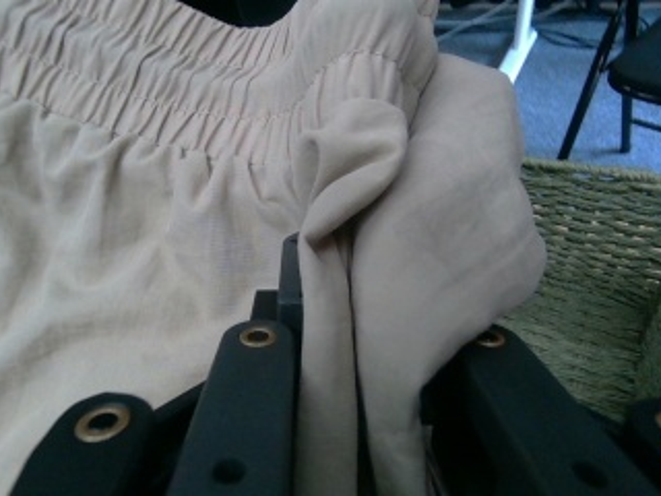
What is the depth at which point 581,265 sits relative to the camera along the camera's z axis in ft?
1.037

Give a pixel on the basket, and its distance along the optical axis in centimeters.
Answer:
(618, 269), 30.3 centimeters

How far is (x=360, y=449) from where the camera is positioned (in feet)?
0.226

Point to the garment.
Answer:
(172, 226)

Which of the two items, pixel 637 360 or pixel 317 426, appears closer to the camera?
pixel 317 426

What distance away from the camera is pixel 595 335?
313mm

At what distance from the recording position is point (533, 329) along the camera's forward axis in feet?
1.064

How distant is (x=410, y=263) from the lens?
67 millimetres

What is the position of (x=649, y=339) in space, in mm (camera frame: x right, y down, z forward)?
(193, 56, 283)

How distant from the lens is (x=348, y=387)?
69mm

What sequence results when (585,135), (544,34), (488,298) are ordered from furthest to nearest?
(544,34) > (585,135) > (488,298)

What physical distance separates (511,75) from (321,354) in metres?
1.708

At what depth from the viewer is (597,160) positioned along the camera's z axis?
125.8 centimetres

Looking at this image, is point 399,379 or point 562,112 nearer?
point 399,379

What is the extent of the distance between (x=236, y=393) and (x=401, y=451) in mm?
27

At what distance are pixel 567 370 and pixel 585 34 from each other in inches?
70.44

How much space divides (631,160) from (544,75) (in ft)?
1.652

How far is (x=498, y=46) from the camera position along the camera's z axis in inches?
68.10

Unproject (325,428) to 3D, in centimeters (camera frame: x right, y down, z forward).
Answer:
(-0.1, 2.7, 6.6)
